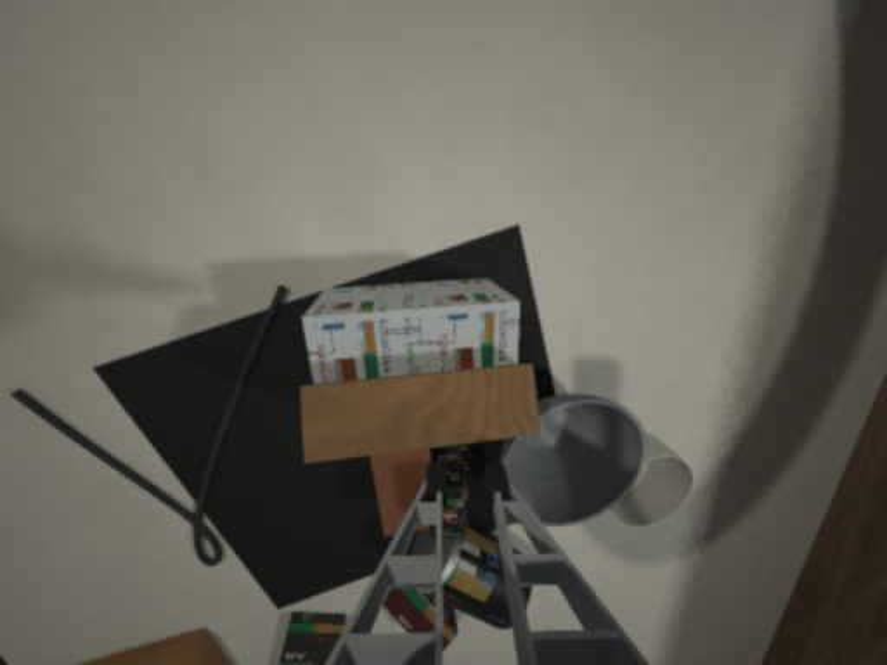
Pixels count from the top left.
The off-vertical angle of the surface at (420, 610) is 54 degrees.
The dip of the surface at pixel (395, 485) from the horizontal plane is 0 degrees.
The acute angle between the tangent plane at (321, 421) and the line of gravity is 66 degrees.
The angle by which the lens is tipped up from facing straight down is 21 degrees.
